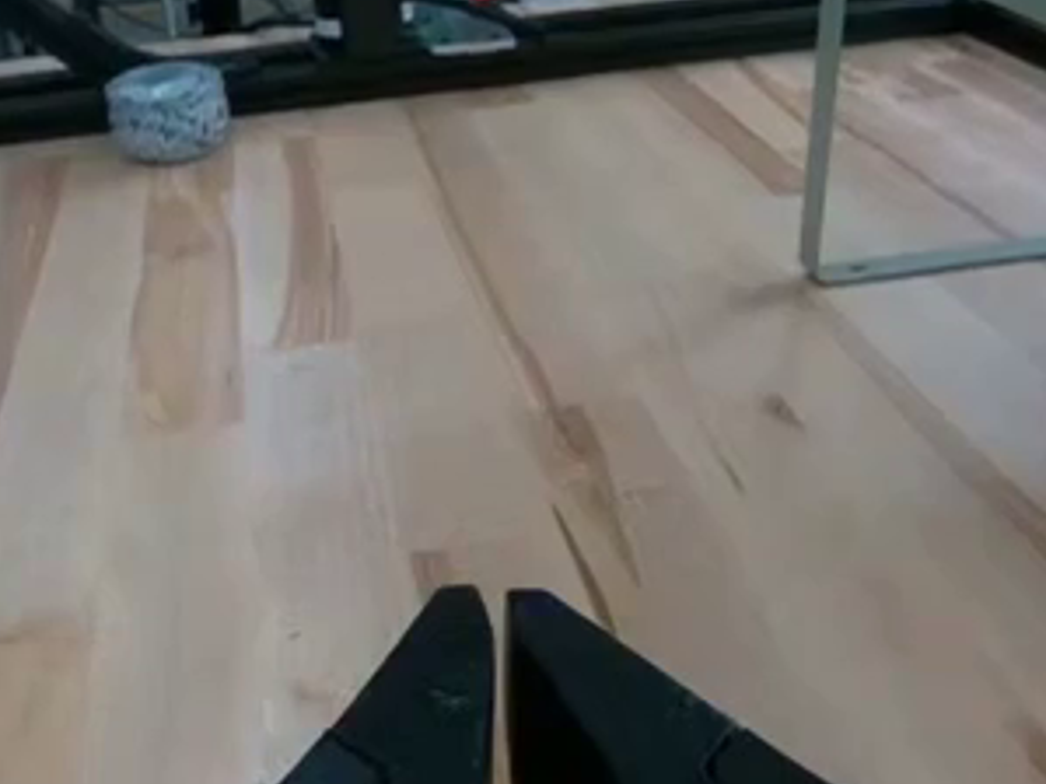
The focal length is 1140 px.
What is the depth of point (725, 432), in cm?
35.9
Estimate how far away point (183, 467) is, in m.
0.36
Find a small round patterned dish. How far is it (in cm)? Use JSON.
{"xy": [169, 96], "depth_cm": 58.6}
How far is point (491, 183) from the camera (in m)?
0.54
